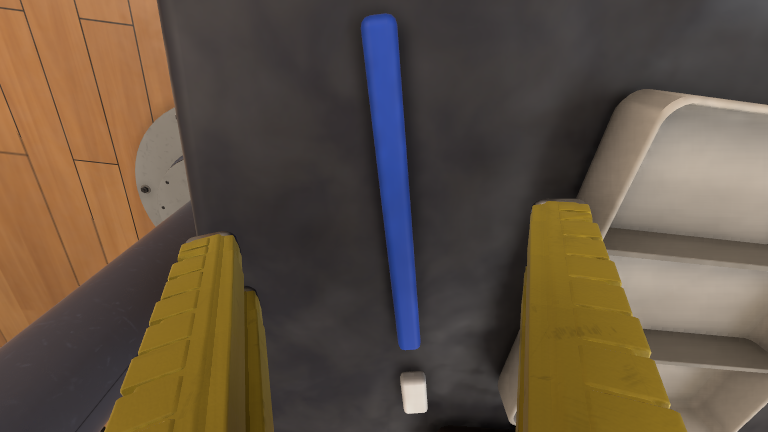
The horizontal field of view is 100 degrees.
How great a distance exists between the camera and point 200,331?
0.278 feet

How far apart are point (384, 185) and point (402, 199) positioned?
0.011 meters

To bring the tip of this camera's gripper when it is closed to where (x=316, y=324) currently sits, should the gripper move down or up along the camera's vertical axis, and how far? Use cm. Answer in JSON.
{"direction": "down", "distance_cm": 4.9}

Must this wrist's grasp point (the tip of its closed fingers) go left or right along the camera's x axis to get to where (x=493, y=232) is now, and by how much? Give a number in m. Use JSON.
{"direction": "right", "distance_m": 0.058}

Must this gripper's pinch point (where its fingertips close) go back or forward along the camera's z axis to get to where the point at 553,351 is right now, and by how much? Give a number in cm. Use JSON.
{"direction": "back", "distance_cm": 7.7}

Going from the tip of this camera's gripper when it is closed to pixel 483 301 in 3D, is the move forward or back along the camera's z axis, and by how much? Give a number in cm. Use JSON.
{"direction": "forward", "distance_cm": 4.7}

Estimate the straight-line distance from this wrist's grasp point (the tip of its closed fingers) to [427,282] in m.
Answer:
0.051

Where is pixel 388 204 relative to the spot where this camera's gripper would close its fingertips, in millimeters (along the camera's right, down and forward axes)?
(2, -24, 8)

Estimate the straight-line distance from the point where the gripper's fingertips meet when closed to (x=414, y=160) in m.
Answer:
0.047

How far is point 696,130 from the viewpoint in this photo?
0.471 ft

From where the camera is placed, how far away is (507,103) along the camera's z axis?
0.141 metres

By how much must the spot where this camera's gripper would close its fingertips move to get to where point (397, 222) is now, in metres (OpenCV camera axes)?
(0.006, -0.015, 0.012)

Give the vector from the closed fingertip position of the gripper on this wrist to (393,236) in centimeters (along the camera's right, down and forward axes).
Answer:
(0.4, -0.8, 1.6)

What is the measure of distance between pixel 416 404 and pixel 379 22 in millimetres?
228

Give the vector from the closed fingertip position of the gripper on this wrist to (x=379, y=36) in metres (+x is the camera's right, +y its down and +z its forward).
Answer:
(-0.002, -0.086, -0.024)

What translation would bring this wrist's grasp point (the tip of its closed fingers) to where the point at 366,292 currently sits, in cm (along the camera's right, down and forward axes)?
(-1.1, 2.7, 4.4)

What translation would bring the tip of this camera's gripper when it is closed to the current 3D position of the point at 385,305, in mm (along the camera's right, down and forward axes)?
(0, 36, 48)

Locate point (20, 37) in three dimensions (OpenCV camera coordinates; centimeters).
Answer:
(-85.6, -42.0, 75.9)

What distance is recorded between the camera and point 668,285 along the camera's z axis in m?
0.183
